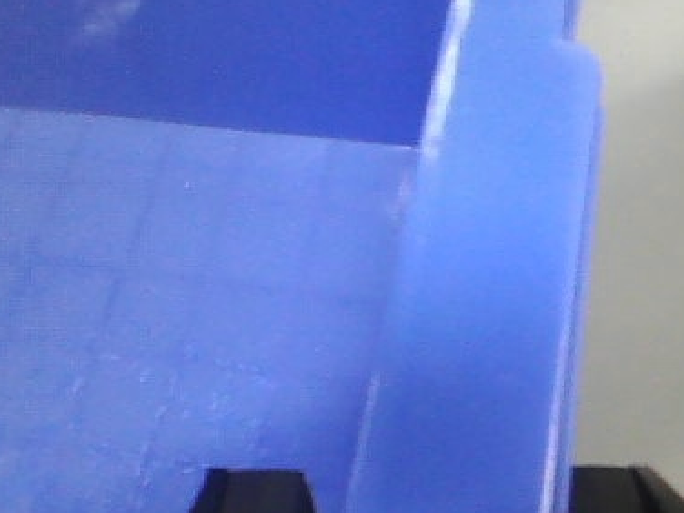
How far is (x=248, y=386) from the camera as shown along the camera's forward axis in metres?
0.272

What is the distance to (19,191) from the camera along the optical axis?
1.041ft

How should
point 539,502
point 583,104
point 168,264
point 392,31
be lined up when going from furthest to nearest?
point 168,264
point 392,31
point 583,104
point 539,502

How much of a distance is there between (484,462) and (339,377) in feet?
0.592

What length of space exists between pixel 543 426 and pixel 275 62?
0.208 metres

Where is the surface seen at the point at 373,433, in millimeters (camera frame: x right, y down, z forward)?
(3, 19, 98)

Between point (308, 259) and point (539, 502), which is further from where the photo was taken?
point (308, 259)

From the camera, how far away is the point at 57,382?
11.13 inches

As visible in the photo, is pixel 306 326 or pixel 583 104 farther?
pixel 306 326

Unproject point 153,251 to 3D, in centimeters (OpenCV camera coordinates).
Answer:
(-6.1, -0.1, 29.8)

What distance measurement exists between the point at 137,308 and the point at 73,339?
2.1 cm

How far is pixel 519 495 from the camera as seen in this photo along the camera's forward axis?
0.091m

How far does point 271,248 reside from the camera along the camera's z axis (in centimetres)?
29.8

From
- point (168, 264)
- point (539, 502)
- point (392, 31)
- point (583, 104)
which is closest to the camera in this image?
point (539, 502)

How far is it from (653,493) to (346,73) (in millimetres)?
204

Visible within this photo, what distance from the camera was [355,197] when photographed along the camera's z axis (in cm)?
30.1

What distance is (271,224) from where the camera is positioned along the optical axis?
0.993 feet

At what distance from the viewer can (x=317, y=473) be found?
26.1 centimetres

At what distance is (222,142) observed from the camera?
31.4 centimetres

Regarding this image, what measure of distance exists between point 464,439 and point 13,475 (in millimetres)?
213

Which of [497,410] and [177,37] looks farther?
[177,37]

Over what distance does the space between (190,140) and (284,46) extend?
0.196 feet

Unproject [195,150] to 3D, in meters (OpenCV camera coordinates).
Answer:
(-0.050, -0.036, 0.315)
